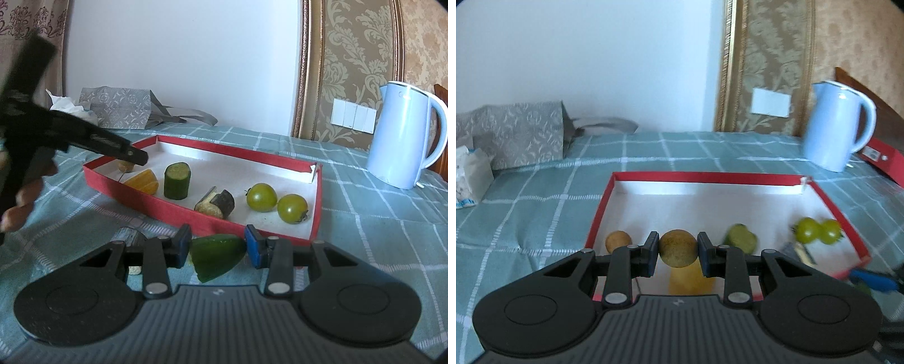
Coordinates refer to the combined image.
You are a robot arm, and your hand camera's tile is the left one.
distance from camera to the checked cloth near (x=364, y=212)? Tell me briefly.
Roughly 25.4 centimetres from the viewpoint.
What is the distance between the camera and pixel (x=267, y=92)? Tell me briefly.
It's roughly 71.9 centimetres from the lens.
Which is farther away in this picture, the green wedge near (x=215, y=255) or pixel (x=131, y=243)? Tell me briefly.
Pixel (x=131, y=243) is more distant.
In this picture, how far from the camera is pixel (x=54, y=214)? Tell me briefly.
It's 21.0 centimetres away.
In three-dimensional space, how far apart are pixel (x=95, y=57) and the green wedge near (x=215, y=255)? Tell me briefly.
Close to 116.4 centimetres.
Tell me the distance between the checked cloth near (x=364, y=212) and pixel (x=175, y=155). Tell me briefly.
I'd say 34.8 centimetres.
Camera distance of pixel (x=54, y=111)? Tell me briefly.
Looks like 12.0 centimetres.
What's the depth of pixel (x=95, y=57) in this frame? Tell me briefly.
Roughly 82.1 centimetres.
